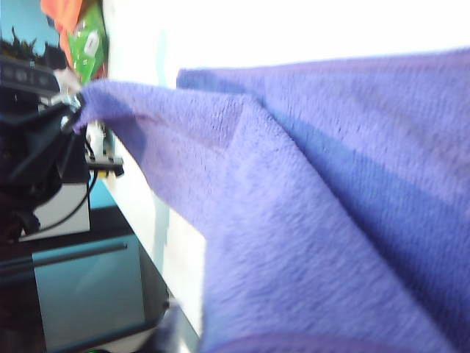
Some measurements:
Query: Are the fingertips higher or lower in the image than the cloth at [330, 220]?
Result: lower
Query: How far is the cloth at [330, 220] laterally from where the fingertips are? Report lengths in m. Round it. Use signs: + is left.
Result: -0.04
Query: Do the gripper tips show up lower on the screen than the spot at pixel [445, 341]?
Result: no
